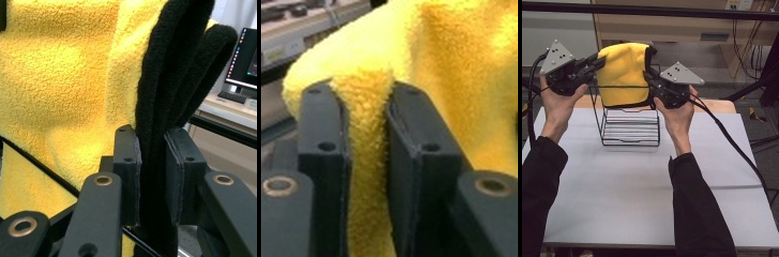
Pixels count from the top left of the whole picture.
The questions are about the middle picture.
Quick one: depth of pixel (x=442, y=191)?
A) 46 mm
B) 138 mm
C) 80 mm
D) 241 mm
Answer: C
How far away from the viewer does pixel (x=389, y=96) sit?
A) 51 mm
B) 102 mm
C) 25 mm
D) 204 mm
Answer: B
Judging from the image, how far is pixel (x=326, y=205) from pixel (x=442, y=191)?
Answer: 20 mm
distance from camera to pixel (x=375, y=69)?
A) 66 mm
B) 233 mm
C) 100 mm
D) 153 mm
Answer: C
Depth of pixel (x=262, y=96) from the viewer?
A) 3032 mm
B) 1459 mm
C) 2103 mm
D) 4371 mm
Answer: B
